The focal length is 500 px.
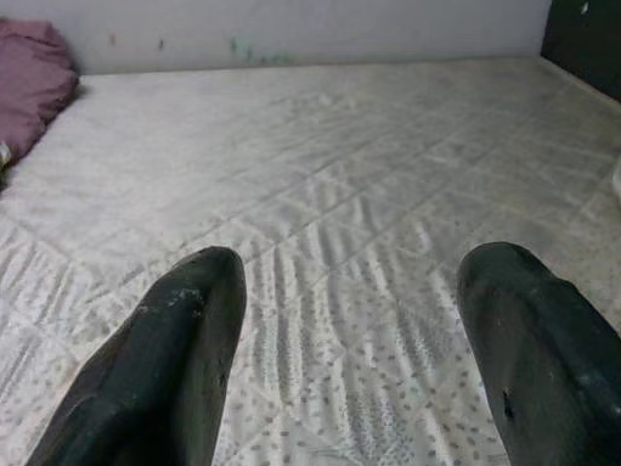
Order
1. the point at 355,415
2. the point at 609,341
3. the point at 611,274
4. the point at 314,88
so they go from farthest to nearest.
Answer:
1. the point at 314,88
2. the point at 611,274
3. the point at 355,415
4. the point at 609,341

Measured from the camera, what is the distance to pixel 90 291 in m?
0.61

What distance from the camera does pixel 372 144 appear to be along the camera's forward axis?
936mm

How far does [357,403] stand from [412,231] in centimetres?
30.1

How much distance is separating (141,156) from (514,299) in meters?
0.90

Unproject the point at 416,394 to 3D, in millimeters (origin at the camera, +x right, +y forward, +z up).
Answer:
(102, 477, -157)

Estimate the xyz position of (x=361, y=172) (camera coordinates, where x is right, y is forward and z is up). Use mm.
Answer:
(87, 847, 102)

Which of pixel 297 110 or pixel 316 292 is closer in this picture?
pixel 316 292

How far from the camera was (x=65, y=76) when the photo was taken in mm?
1109

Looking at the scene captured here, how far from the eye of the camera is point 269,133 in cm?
97.4

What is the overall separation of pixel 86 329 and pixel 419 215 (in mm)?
467

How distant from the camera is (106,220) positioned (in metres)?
0.74

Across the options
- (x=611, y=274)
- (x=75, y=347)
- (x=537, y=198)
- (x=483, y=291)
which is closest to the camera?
(x=483, y=291)

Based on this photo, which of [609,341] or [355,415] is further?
[355,415]

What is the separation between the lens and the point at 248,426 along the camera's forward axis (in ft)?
1.49

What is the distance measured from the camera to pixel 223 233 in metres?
0.71

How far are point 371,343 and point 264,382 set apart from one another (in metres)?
0.12

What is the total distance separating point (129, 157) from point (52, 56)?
0.45 metres

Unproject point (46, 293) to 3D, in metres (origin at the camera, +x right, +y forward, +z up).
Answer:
(-0.320, 0.609, -0.074)

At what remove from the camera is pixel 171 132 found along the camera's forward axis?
98.3 centimetres

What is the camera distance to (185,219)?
735mm

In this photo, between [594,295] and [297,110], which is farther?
[297,110]

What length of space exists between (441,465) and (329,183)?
49.3 cm
